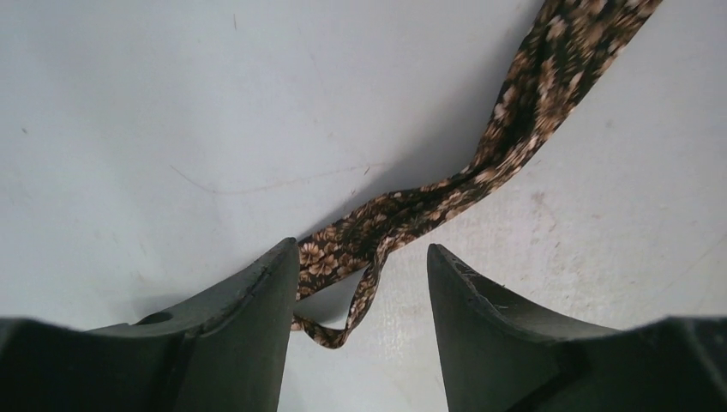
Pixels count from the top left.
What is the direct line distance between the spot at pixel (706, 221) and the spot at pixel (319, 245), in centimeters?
32.4
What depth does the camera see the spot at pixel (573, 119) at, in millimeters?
260
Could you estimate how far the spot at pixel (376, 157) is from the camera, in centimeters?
26.5
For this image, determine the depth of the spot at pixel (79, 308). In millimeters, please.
310
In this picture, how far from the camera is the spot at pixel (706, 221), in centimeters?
30.7
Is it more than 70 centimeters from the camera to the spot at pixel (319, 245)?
nope
